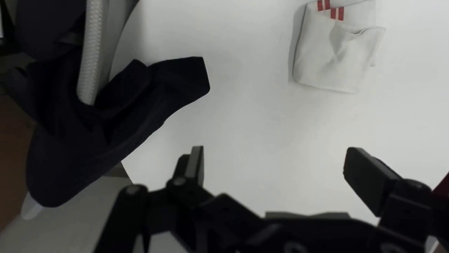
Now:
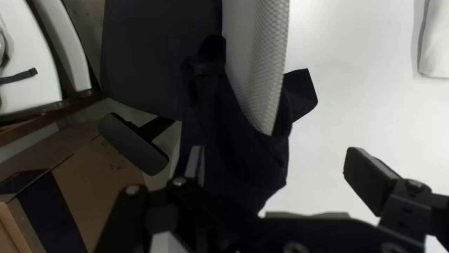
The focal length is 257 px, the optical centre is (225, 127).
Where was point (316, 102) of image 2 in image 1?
[208, 90]
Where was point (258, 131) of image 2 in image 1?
[78, 101]
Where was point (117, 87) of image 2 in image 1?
[30, 41]
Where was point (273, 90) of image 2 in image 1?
[88, 67]
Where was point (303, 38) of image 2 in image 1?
[200, 27]
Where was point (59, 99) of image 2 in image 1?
out of view
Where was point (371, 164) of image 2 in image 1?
on the gripper
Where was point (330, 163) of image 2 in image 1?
[218, 146]
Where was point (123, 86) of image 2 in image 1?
[36, 41]
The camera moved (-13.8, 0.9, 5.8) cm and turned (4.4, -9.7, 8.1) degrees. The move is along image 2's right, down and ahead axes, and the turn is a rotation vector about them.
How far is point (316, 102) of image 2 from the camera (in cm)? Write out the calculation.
Same point in image 1: (208, 90)
Lens distortion: small
Corrected for the turn = (208, 90) rotated by (-4.4, 9.7, -8.1) degrees = (248, 110)
Shift in x = 248 - 316 = -68 px
Pixels from centre = 248 - 225 = 23 px
Depth = (focal length × move right - pixels from centre × move ahead) / shift = (257 × (-13.8) - 23 × 5.8) / (-68) = (-3546.6 - 133.4) / (-68) = -3680 / (-68) = 54.1 cm
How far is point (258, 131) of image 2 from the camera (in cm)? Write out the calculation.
Same point in image 1: (78, 101)
Lens distortion: small
Corrected for the turn = (78, 101) rotated by (-4.4, 9.7, -8.1) degrees = (131, 138)
Shift in x = 131 - 258 = -127 px
Pixels from centre = 131 - 225 = -94 px
Depth = (focal length × move right - pixels from centre × move ahead) / shift = (257 × (-13.8) - (-94) × 5.8) / (-127) = (-3546.6 - (-545.2)) / (-127) = -3001.4 / (-127) = 23.6 cm
